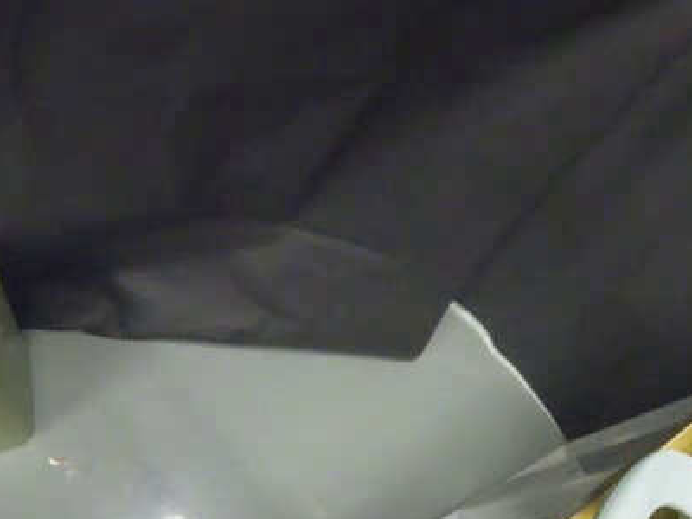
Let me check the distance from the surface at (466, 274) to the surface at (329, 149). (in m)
0.375 metres.
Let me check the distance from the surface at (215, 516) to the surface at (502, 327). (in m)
0.703 metres.
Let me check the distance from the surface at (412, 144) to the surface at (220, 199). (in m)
0.251 metres.
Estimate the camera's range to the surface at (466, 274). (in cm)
91.4 centimetres.
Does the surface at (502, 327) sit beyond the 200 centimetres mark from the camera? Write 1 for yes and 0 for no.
0
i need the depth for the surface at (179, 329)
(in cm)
94.9 centimetres.
